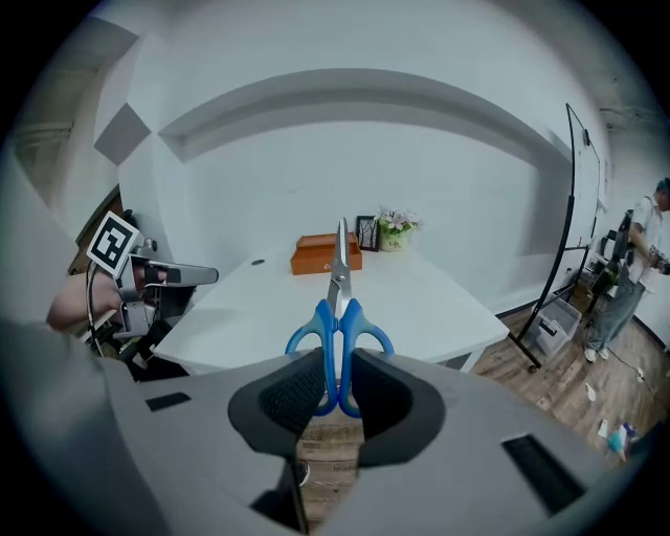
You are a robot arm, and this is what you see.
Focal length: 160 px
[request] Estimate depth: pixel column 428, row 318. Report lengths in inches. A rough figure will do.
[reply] 13 inches.
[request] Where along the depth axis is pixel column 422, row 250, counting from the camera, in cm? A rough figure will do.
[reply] Around 82 centimetres.
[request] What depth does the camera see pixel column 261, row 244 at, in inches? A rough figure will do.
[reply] That's 31 inches.
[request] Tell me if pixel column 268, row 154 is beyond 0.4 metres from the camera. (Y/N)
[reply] Y
